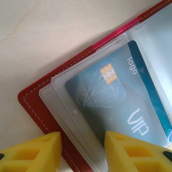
can u tell if the blue credit card at column 116, row 97 is left or right of gripper
A) right B) left
A

which way in the cam pic up or down so the jaws face the blue credit card at column 116, row 97
A) down B) up
B

How much reach is still needed along the approach axis to get level with the blue credit card at column 116, row 97 (m)?
0.010 metres

